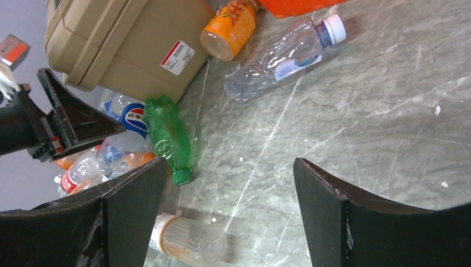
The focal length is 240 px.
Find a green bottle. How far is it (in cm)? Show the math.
Pixel: (167, 133)
Opposite edges: (151, 145), (187, 135)
Apparent span = sqrt((187 - 151)^2 + (145 - 135)^2) = 37 px
True span: about 6.1 cm
Distance from the camera = focal length * true span / apparent span = 240 * 6.1 / 37 = 39.6 cm
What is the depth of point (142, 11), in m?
0.338
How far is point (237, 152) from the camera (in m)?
0.354
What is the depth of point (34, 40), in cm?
67.5
